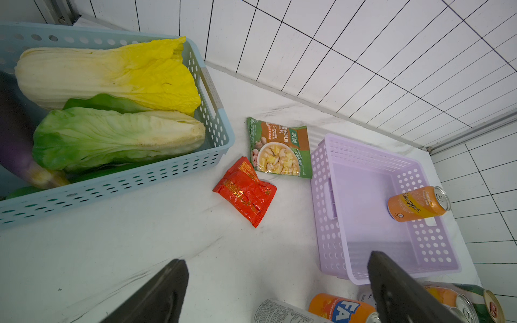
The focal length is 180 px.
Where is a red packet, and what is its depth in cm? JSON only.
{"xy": [250, 193], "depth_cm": 32.3}
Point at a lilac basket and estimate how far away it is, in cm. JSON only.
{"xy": [361, 174], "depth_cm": 49.6}
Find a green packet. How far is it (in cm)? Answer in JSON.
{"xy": [279, 144], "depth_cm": 40.4}
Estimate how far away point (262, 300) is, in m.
0.287
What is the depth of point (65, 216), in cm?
22.9
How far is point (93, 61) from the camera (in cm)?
23.6
